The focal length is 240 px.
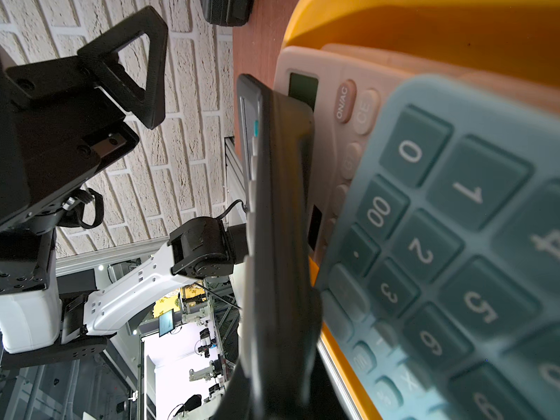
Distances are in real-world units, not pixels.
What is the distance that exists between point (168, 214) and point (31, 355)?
0.384m

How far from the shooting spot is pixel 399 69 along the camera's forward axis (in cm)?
7.0

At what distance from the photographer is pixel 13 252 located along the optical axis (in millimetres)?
230

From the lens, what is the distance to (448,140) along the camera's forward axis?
5.9 cm

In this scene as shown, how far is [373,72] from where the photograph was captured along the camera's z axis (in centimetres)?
7.7

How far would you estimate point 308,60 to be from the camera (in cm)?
10.1

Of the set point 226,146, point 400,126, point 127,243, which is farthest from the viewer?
point 127,243

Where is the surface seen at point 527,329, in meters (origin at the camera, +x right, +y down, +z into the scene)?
(0.055, 0.025, 0.053)

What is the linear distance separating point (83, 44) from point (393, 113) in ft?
1.852

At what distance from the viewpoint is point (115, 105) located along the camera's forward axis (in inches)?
7.68

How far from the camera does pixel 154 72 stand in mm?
177

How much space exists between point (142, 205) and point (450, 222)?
70.3 cm

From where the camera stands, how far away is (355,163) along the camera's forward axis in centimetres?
9.2

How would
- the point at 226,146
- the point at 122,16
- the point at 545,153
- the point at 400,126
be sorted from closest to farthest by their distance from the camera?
1. the point at 545,153
2. the point at 400,126
3. the point at 122,16
4. the point at 226,146

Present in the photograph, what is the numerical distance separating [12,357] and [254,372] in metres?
0.496

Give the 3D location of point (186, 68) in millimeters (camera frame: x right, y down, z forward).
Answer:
(-198, -280, 495)

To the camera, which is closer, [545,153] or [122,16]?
[545,153]

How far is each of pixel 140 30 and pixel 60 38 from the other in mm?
395

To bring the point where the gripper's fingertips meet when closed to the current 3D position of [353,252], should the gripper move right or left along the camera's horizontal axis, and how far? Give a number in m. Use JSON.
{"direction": "right", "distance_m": 0.030}

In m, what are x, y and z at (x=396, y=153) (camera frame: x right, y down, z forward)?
(0.036, -0.016, 0.072)

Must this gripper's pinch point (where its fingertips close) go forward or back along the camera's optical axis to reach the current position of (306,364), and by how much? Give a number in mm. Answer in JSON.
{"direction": "back", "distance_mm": 45}

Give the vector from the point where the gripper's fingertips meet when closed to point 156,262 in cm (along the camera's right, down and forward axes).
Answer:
(-20.7, 3.3, 30.1)

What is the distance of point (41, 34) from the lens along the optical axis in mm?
382

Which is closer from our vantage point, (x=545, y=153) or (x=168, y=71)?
(x=545, y=153)

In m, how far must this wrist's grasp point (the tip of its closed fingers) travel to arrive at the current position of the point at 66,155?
0.171

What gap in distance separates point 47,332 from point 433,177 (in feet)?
1.601

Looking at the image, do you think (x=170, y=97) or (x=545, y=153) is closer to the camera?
(x=545, y=153)
